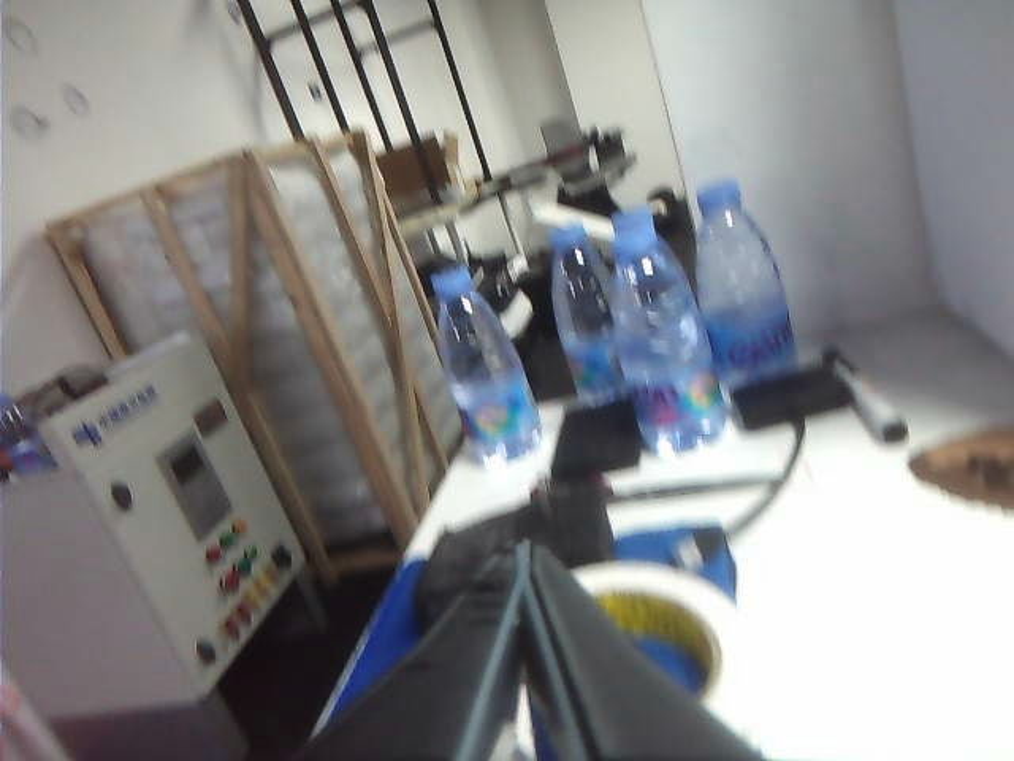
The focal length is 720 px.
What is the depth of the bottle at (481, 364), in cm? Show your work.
True span ≈ 17.4 cm
Edges: (448, 268), (513, 457)
Span in pixels = sqrt((513 - 448)^2 + (457 - 268)^2) = 200 px
Depth = focal length * true span / span in pixels = 720 * 17.4 / 200 = 62.6 cm
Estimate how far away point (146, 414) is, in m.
1.802
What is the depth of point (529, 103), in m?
3.602
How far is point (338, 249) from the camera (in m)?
2.139
